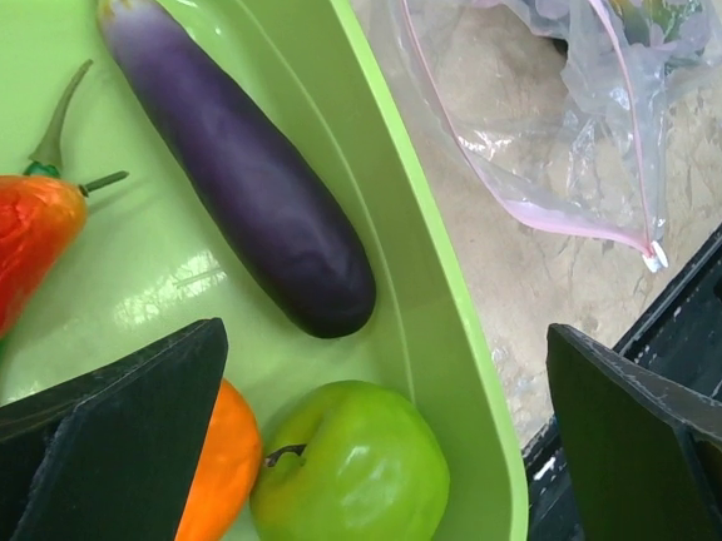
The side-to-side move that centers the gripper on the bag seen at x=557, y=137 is 4 inches right.
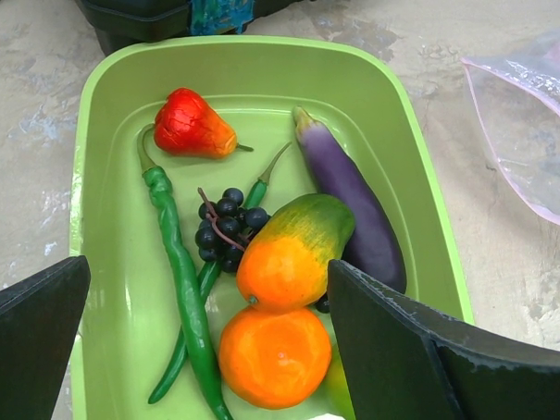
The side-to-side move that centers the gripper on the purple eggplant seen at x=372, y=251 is 5 inches right.
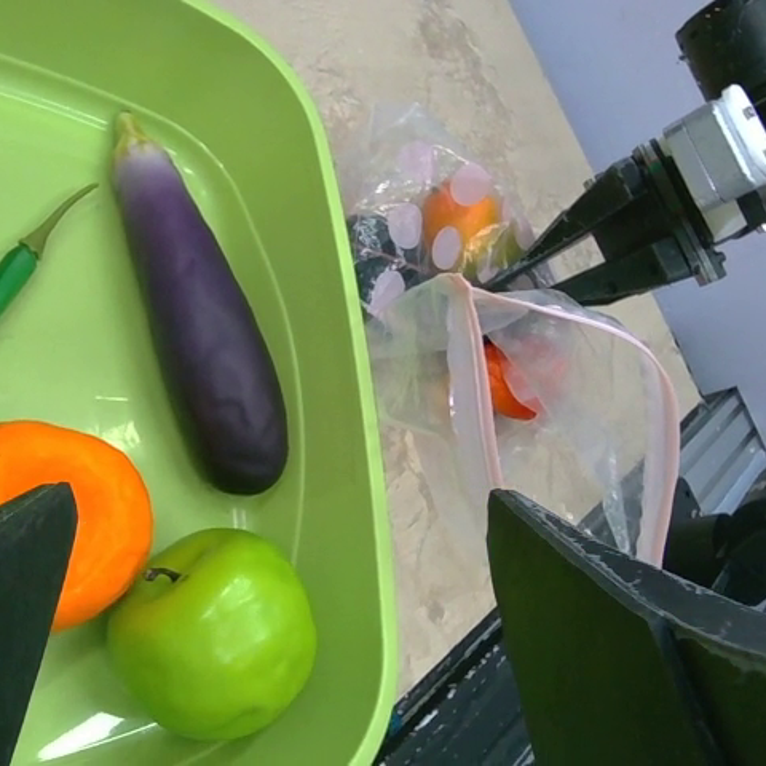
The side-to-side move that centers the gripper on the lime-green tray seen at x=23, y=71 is 5 inches left.
